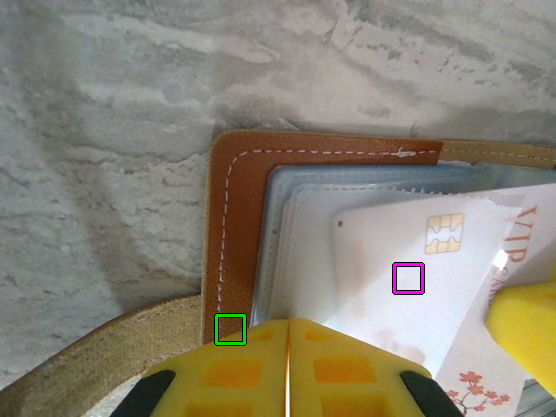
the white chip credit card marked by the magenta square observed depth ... 10 cm.
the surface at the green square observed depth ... 9 cm.
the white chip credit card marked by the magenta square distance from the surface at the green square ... 5 cm.
